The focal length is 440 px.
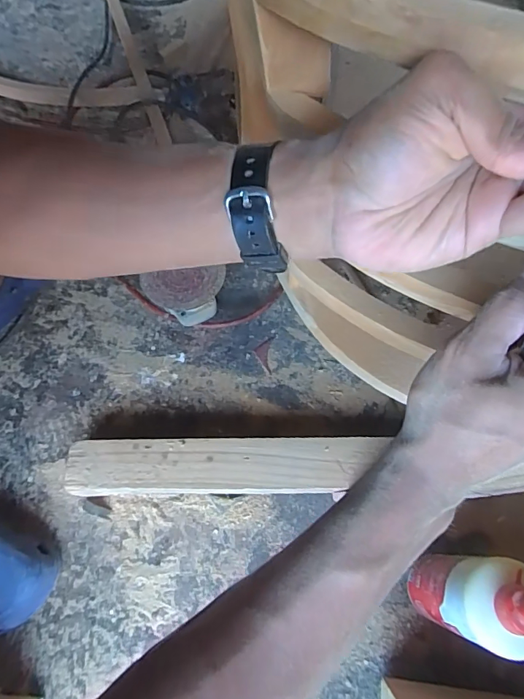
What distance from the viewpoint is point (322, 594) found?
210mm

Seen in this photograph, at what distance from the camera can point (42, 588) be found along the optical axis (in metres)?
0.471

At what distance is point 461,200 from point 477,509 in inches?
17.20

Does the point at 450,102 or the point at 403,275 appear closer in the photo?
the point at 450,102

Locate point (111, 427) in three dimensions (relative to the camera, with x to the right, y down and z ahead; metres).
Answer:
(-0.190, 0.099, 0.571)

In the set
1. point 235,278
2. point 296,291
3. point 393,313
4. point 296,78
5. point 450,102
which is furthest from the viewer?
point 235,278

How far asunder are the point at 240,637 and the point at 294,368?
397mm

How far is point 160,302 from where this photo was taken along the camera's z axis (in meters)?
0.505

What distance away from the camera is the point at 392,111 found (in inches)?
6.63

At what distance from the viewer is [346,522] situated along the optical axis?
0.225 metres

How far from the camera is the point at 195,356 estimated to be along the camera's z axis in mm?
603

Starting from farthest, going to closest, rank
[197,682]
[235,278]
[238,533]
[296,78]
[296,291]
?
[235,278] > [238,533] > [296,291] > [296,78] > [197,682]

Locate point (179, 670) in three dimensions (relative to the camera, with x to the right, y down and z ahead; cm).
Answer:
(-3.9, 15.4, 21.5)

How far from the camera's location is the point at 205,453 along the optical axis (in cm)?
51.0

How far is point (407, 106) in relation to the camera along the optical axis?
0.165 m

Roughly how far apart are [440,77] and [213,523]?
1.593ft

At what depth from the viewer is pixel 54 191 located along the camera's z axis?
0.243 metres

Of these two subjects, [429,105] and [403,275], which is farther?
[403,275]

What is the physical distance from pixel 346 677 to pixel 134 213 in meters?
0.490

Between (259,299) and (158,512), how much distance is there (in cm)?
30.5

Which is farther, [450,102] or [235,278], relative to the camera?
[235,278]

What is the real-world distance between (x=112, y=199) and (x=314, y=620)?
9.26 inches

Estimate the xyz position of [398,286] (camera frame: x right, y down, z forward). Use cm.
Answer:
(10.0, -4.6, 31.7)
